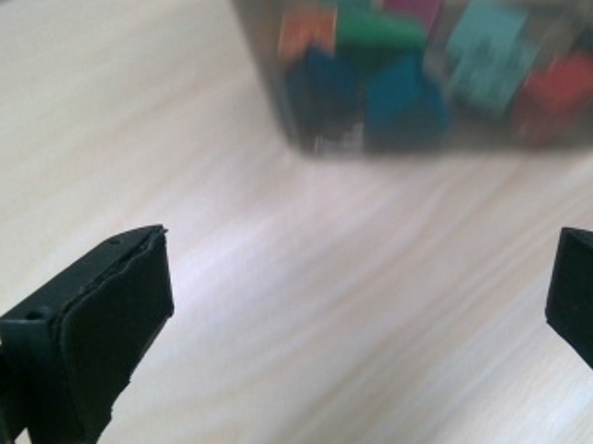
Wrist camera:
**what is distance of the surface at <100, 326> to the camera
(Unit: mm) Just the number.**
66

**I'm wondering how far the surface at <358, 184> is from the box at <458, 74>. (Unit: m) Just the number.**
0.072

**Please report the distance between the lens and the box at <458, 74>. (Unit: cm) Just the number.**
16.1

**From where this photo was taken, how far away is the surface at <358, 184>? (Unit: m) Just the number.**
0.209

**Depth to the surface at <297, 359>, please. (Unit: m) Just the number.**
0.174

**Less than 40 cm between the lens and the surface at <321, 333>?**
Yes

